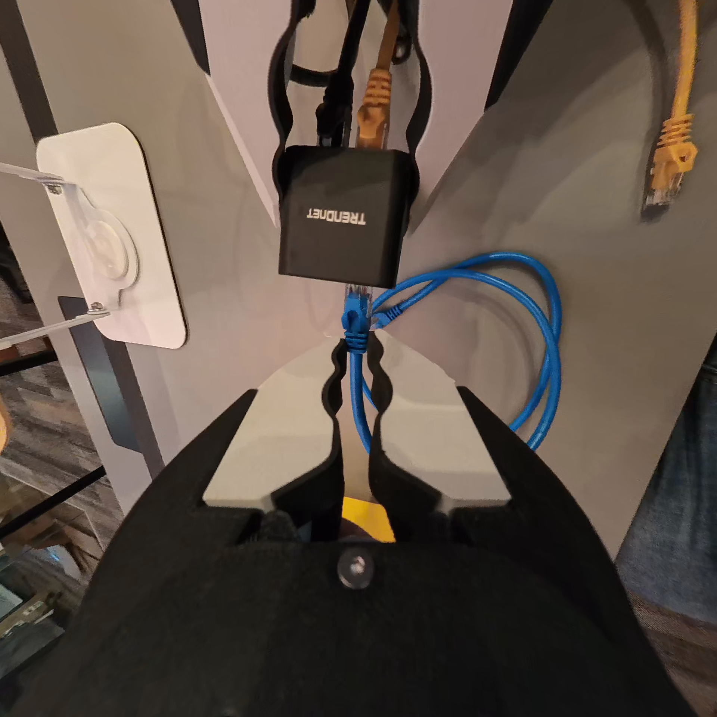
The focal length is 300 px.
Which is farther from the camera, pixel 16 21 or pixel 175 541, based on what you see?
pixel 16 21

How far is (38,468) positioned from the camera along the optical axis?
8.661ft

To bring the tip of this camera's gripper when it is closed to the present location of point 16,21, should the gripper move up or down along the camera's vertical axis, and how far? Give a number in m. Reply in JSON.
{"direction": "up", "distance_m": 0.311}

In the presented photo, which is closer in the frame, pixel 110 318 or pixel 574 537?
pixel 574 537

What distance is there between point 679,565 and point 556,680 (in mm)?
332

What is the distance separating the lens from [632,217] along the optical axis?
0.589 feet

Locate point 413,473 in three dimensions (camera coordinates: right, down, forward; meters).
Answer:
(0.012, 0.026, 0.068)

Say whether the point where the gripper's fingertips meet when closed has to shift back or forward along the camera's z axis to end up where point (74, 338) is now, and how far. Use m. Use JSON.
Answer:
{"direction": "forward", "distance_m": 0.307}

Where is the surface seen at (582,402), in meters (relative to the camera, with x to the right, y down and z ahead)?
(0.168, 0.033, 0.226)

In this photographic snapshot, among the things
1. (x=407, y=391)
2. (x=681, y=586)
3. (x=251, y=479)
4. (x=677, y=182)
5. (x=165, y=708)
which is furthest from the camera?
(x=681, y=586)

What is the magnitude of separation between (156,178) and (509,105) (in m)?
0.311

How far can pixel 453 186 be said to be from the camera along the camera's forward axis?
0.207 metres

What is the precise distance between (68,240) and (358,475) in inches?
17.60

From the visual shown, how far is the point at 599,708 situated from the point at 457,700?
17 millimetres

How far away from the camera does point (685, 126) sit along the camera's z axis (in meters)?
0.152

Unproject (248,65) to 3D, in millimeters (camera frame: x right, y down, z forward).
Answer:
(-33, -88, 90)

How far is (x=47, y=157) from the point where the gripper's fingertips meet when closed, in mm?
440

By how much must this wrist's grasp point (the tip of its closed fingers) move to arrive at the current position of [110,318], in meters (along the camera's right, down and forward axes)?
(-0.323, -0.041, 0.249)

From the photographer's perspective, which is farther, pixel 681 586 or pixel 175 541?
pixel 681 586

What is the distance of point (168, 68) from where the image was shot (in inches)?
9.85

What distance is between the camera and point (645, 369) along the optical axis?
204mm

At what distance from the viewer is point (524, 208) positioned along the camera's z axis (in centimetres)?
19.7

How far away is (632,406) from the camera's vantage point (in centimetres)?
21.4

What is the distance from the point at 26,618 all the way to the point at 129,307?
6.336m

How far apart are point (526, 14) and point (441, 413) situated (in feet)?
0.360

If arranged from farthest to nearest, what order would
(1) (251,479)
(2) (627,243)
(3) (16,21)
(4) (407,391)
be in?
(3) (16,21) > (2) (627,243) > (4) (407,391) > (1) (251,479)

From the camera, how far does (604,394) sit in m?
0.218
